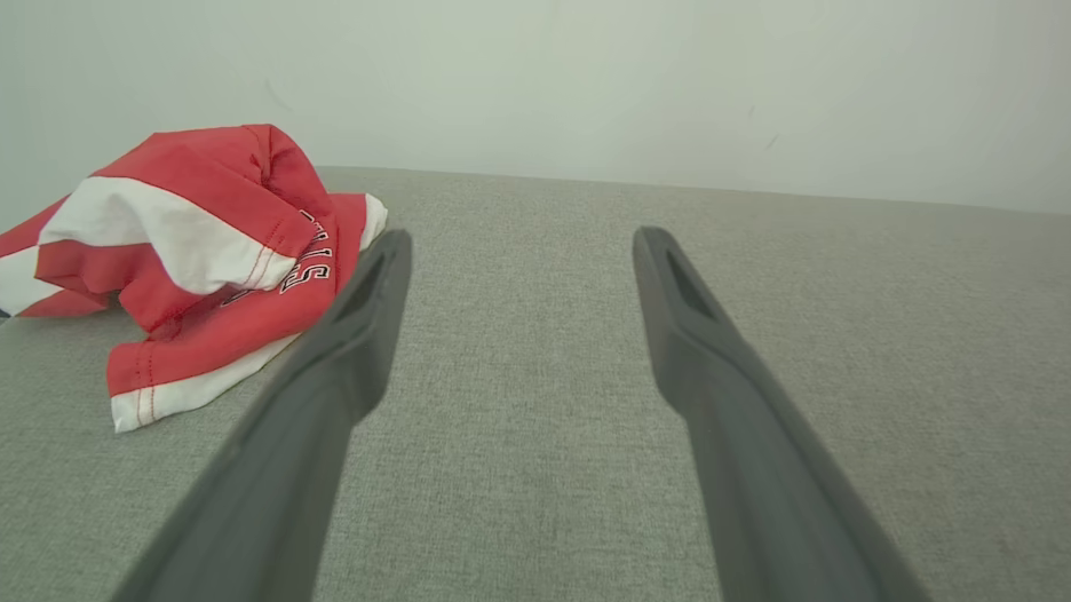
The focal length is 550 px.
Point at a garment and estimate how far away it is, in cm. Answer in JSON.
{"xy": [201, 227], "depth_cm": 26.9}
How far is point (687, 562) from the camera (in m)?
0.197
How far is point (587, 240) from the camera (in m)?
0.380
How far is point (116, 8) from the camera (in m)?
0.598
